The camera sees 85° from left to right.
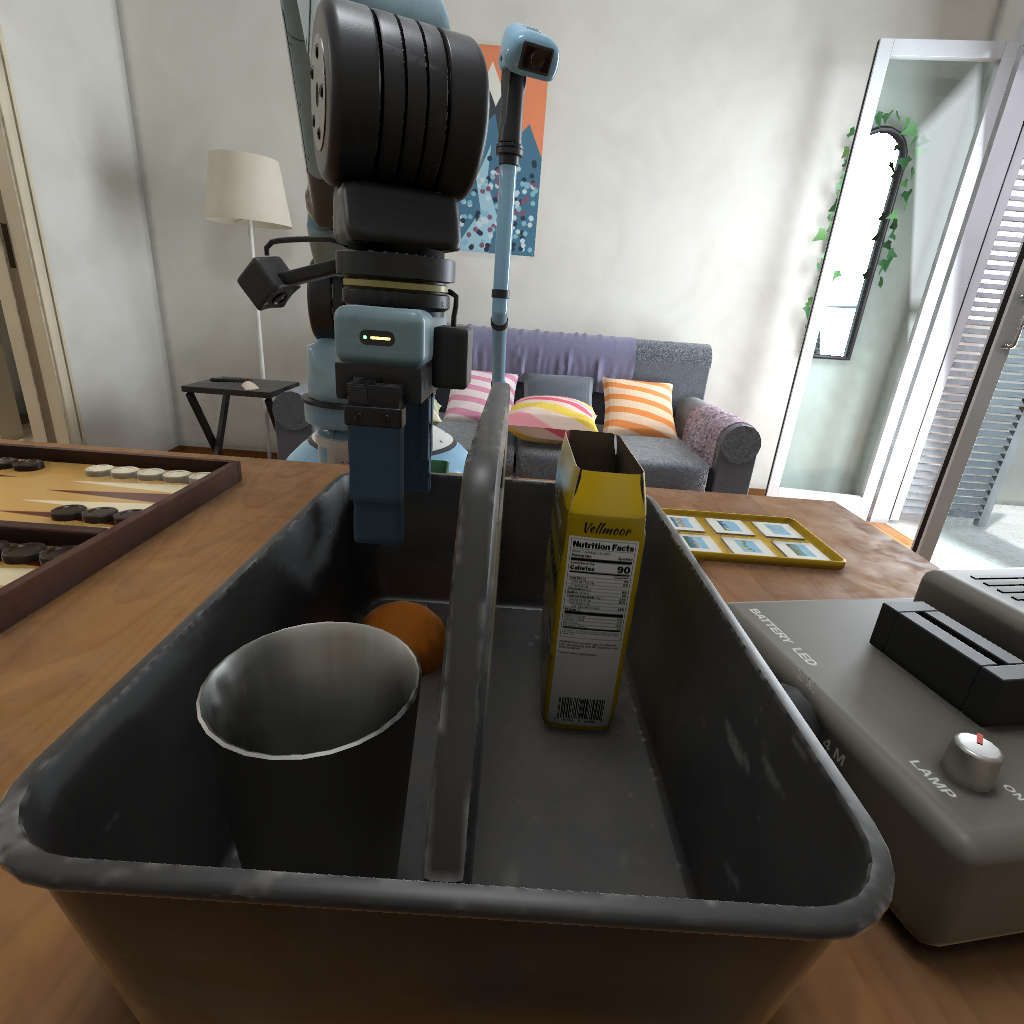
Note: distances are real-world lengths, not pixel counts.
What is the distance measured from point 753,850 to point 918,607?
0.212m

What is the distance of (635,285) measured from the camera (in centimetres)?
295.1

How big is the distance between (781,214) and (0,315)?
185.84 inches

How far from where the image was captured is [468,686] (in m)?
0.158

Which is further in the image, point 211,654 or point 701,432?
point 701,432

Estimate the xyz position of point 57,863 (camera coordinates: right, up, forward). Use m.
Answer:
(-0.115, -0.089, 0.140)

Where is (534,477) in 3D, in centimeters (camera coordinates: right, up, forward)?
(9.4, 14.4, 230.6)

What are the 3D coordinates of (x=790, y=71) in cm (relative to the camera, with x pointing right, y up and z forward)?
(131.5, 208.0, 260.9)

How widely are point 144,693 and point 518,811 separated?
19.1cm

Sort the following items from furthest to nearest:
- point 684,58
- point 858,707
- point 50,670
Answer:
point 684,58 → point 50,670 → point 858,707

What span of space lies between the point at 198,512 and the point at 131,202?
3026 mm

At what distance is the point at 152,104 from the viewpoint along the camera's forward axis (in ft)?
8.851

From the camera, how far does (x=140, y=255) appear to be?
9.349 ft

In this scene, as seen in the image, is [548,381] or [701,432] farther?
[548,381]

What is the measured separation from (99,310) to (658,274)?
9.041 feet

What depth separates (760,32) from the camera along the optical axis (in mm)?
2559

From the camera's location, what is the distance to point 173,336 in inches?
121.39

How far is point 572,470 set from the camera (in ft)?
1.034

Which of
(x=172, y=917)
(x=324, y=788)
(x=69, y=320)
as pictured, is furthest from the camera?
(x=69, y=320)

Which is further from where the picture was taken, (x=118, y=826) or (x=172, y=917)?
(x=118, y=826)

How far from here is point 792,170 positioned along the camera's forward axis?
108.32 inches

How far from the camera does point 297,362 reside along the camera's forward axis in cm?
312.2

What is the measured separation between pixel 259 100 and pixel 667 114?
198.2 cm
